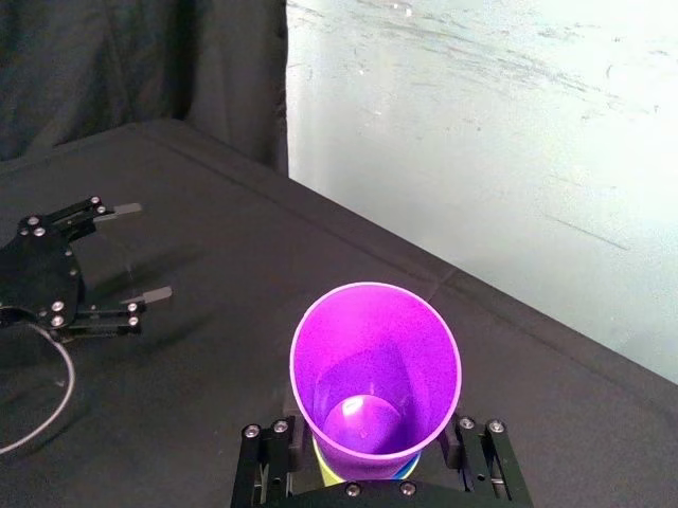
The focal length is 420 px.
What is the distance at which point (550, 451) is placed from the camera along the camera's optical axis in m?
0.324

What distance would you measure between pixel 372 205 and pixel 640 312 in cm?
51.6

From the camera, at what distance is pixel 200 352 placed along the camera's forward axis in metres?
0.375

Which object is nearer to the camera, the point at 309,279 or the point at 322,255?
the point at 309,279

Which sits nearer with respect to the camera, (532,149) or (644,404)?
(644,404)

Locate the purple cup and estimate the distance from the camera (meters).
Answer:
(376,365), 0.194 meters

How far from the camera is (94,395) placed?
0.339 meters

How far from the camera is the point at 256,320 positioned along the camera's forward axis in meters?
0.407

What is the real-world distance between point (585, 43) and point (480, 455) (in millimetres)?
560

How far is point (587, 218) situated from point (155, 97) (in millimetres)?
737

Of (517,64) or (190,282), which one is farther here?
(517,64)

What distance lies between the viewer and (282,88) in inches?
31.47

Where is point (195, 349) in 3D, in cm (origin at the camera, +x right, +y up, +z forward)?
(-13.4, -8.1, 37.8)

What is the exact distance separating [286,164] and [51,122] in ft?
1.346

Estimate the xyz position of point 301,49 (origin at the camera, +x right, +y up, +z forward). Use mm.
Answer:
(-85, 426, 835)

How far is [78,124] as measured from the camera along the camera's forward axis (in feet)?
2.182

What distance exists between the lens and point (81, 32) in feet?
2.014

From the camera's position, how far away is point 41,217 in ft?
0.937
